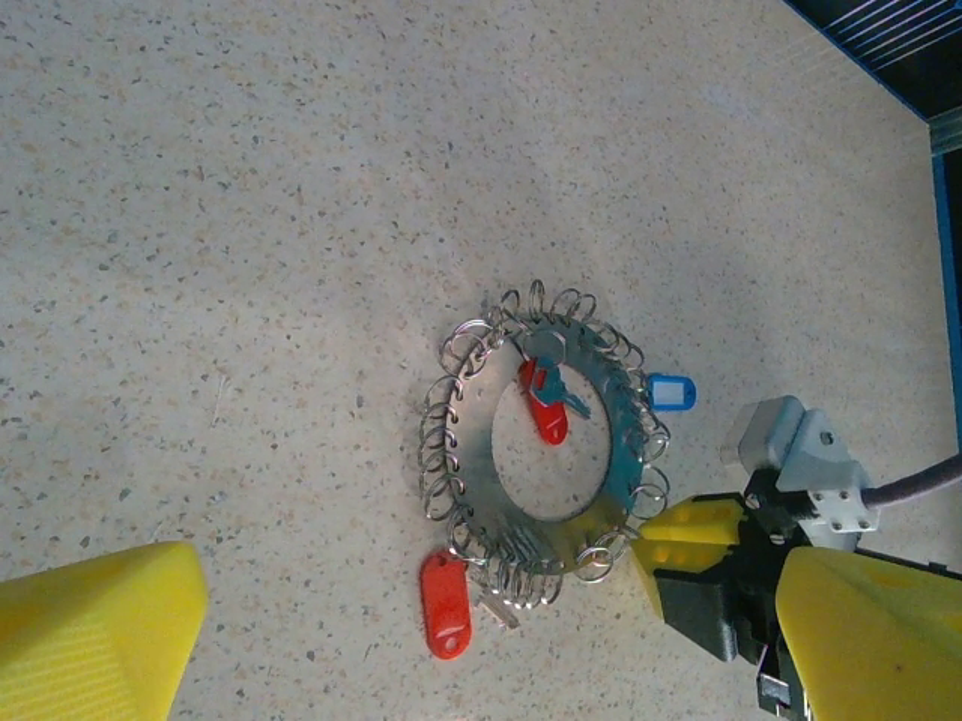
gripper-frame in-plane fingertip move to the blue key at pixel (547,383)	31 millimeters to the right, 81 millimeters down
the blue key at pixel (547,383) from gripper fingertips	223 millimeters
